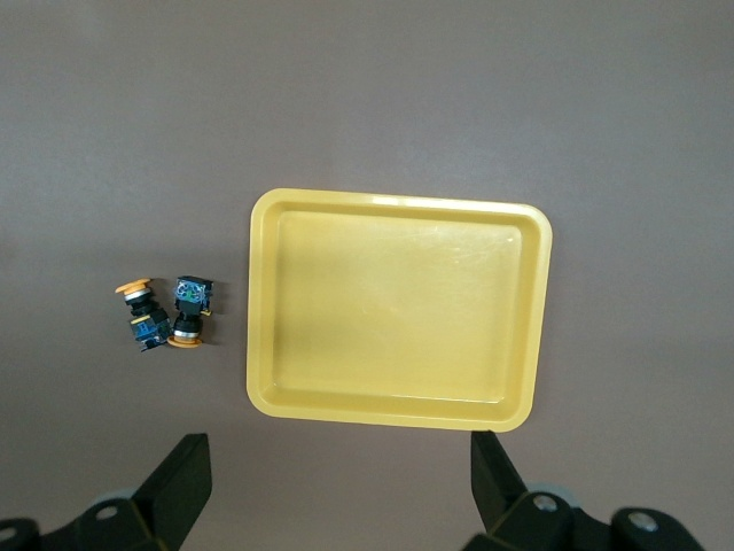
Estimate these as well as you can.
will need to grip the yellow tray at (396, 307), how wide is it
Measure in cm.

33.0 cm

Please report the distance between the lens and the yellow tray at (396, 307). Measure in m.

0.526 m

